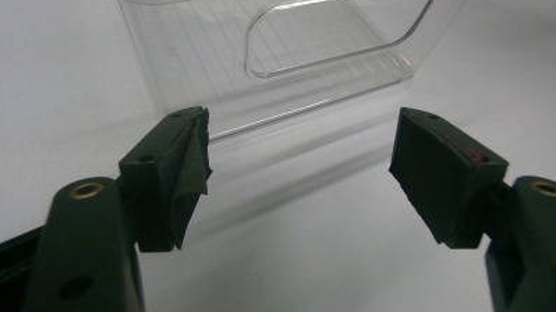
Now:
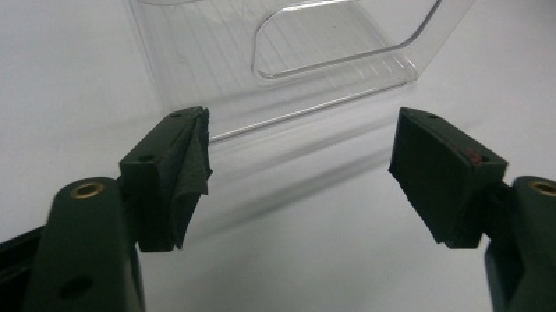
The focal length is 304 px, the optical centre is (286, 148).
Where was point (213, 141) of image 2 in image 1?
[210, 141]
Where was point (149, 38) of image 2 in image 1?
[142, 38]
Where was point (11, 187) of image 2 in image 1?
[2, 191]
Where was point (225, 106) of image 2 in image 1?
[219, 106]
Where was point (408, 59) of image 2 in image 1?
[404, 56]
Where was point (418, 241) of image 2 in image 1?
[416, 238]
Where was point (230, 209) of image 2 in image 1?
[227, 210]
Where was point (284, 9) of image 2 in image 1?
[276, 7]
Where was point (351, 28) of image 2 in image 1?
[346, 26]
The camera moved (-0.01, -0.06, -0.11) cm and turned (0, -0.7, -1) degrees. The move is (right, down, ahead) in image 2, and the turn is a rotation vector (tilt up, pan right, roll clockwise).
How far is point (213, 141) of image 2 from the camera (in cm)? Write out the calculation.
Match in image 1: (210, 141)
Lens distortion: small
Corrected for the turn = (210, 141) rotated by (0, 0.7, 1) degrees = (214, 140)
Parallax in x = 214 - 213 = 1 px, too small to triangulate
Depth by eye ~ 15.0 cm
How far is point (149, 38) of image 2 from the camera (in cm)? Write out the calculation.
Match in image 1: (142, 38)
Lens distortion: small
Corrected for the turn = (142, 38) rotated by (0, 0.7, 1) degrees = (148, 36)
Parallax in y = 36 - 38 = -2 px, too small to triangulate
Depth by eye ~ 17.9 cm
